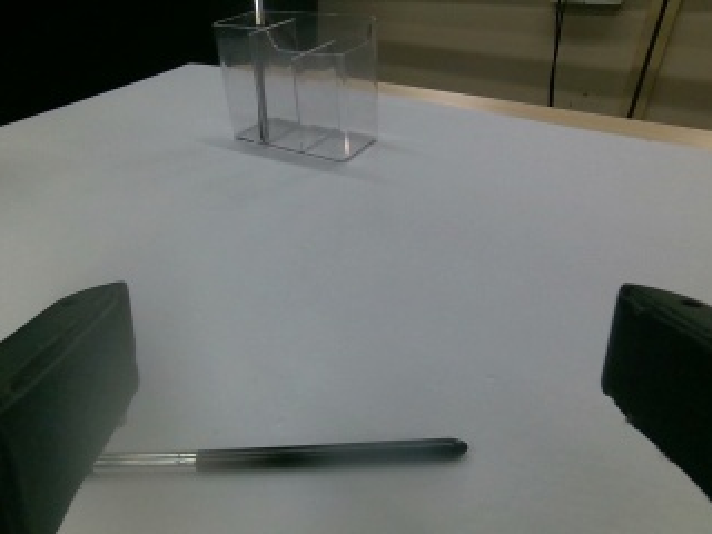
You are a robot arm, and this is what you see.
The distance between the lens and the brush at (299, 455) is 18.6 cm.
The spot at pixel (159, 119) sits 50.8 cm from the camera.
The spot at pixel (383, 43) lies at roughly 162.4 cm from the camera.
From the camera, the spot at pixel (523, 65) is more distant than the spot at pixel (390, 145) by 101.7 cm.
